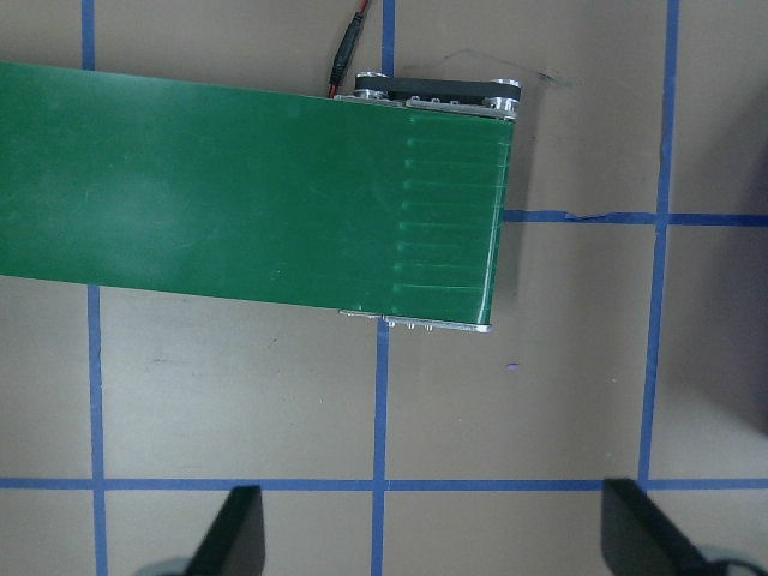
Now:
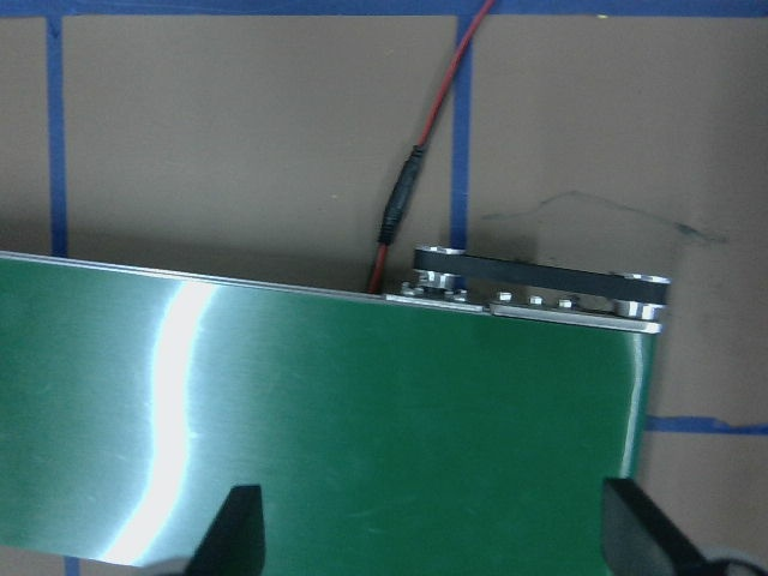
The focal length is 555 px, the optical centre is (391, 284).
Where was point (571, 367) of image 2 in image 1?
[459, 143]
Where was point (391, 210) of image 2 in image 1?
[339, 58]
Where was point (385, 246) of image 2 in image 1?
[335, 87]
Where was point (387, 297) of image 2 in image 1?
[337, 96]
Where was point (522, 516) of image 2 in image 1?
[429, 247]
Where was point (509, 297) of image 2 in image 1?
[417, 97]
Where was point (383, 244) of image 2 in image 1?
[333, 85]
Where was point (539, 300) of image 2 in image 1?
[437, 99]
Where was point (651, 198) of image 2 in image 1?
[519, 55]
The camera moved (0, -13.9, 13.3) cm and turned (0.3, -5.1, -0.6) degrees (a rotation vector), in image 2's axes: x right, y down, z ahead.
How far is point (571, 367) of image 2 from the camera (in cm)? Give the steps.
Match in image 1: (459, 143)
Lens distortion: small
Without the rotation = (459, 143) rotated by (-0.3, 5.1, 0.6) degrees = (511, 145)
Disparity in y = 145 - 367 = -222 px
Pixels from centre = 145 - 284 = -139 px
Depth = (focal length * move down - pixels from centre * move ahead) / disparity = (555 * (-13.9) - (-139) * 13.3) / (-222) = (-7714.5 - (-1848.7)) / (-222) = -5865.8 / (-222) = 26.4 cm
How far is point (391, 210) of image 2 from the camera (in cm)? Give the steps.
Match in image 1: (339, 58)
Lens distortion: small
Without the rotation = (339, 58) rotated by (-0.3, 5.1, 0.6) degrees = (391, 62)
Disparity in y = 62 - 210 = -148 px
Pixels from centre = 62 - 284 = -222 px
Depth = (focal length * move down - pixels from centre * move ahead) / disparity = (555 * (-13.9) - (-222) * 13.3) / (-148) = (-7714.5 - (-2952.6)) / (-148) = -4761.9 / (-148) = 32.2 cm
